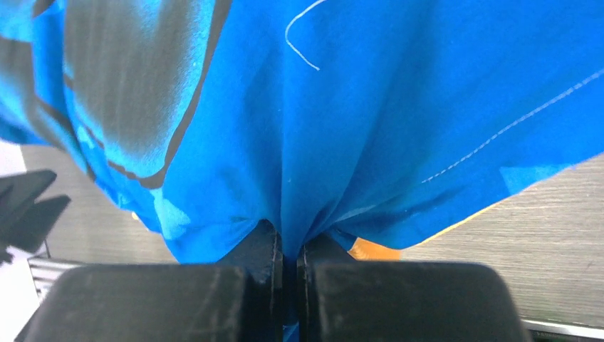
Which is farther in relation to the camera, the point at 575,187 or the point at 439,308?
the point at 575,187

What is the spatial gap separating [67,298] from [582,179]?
363 millimetres

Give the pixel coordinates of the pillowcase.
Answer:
(299, 142)

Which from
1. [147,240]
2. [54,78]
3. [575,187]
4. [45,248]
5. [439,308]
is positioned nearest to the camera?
[439,308]

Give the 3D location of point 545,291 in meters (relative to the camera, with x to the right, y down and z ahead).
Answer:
(0.242, 0.113, 0.297)

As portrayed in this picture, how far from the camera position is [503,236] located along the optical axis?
0.302 metres

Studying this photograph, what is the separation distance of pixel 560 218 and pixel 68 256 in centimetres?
78.0

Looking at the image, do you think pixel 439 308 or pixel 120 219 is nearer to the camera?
pixel 439 308

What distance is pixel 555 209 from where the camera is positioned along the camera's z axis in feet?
0.922

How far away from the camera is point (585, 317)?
0.949ft

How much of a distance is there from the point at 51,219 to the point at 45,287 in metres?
0.389

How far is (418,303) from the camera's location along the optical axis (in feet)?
0.104

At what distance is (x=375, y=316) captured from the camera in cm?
3.1

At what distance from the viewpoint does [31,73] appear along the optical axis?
0.207m

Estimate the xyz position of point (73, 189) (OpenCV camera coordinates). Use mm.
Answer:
(-406, 27, 551)

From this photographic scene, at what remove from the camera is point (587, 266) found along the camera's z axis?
280 mm

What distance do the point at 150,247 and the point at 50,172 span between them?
0.208 metres

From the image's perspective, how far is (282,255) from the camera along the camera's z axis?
8.5 cm
